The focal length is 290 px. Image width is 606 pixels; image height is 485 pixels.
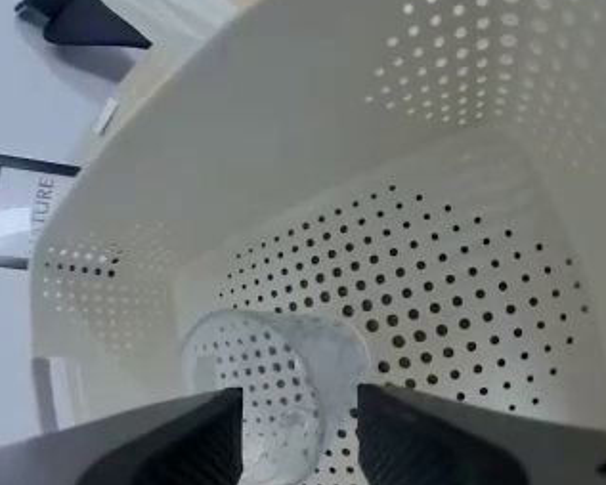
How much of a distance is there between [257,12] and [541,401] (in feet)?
0.856

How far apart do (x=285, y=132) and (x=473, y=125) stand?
0.129 m

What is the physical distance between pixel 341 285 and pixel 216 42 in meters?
0.175

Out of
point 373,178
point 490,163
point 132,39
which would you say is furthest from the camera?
point 132,39

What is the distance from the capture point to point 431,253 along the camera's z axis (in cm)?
18.6

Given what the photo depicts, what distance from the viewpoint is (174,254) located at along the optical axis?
273 millimetres

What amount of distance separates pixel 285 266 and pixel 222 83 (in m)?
0.152

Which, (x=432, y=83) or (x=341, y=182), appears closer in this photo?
(x=432, y=83)

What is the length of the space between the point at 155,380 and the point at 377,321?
0.729ft

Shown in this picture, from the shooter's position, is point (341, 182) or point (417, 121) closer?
point (417, 121)

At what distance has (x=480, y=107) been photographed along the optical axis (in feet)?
0.536

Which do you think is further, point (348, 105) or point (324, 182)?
point (324, 182)

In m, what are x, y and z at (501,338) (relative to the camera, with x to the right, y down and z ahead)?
(0.124, 0.059, 0.155)

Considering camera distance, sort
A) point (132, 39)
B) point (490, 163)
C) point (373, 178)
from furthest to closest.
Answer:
point (132, 39) → point (373, 178) → point (490, 163)

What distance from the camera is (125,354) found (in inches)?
9.27

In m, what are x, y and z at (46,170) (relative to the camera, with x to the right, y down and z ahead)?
(-0.370, -0.106, 0.327)

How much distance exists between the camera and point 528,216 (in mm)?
158

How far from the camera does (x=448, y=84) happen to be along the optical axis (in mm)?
153

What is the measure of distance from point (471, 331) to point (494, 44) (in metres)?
0.170

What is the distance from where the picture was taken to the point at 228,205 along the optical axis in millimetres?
224

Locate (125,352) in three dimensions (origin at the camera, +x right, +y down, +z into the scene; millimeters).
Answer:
(-168, 105, 236)

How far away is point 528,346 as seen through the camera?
0.146 meters

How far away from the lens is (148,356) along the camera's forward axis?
0.255m
